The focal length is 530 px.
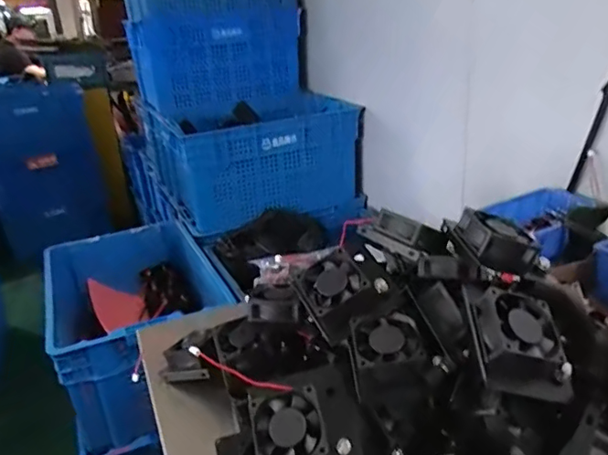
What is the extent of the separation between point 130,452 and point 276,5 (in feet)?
4.40

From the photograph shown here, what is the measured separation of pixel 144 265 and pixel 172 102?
51.6cm

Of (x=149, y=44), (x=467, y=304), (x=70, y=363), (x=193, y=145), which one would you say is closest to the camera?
(x=467, y=304)

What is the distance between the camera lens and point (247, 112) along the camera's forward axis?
1799 mm

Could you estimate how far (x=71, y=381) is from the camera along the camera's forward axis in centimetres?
113.1

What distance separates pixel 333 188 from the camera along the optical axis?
161.2 cm

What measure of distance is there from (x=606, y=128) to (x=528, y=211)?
0.624 ft

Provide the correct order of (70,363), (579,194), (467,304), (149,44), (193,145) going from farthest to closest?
(149,44)
(193,145)
(70,363)
(579,194)
(467,304)

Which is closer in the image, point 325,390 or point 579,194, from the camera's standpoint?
point 325,390

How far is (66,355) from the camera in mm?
1105

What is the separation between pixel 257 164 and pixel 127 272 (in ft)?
1.76

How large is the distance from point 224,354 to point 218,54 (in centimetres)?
130.0

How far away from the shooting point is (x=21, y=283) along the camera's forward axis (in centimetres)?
262.0

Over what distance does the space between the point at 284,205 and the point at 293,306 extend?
1.04 meters

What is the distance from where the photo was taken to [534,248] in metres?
0.50

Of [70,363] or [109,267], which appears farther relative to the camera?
[109,267]

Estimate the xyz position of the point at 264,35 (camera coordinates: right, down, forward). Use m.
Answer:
(-0.127, -0.618, 1.711)

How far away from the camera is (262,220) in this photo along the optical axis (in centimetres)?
154.7

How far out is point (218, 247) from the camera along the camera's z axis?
1494mm

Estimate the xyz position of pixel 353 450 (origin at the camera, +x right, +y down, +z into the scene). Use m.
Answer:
(0.043, 0.196, 0.468)

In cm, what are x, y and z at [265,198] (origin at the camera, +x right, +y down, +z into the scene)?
(-11.5, -8.6, 158.8)

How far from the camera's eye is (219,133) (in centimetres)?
141.7

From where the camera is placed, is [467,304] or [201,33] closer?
[467,304]
